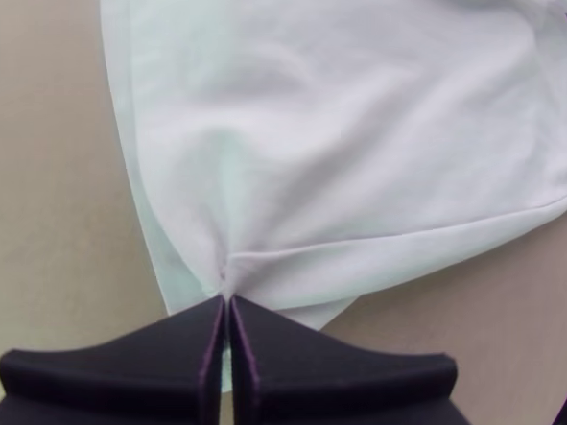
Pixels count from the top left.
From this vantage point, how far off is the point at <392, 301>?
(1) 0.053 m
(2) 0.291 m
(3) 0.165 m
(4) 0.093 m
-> 3
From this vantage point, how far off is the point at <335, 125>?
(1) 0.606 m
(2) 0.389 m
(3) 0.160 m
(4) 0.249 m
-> 3
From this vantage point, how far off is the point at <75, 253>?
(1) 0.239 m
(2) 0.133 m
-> 2
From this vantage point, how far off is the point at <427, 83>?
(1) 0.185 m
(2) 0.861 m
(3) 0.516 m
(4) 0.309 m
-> 1
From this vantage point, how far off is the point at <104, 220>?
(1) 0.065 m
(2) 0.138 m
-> 2
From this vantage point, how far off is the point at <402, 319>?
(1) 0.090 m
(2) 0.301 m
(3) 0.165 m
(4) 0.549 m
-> 3
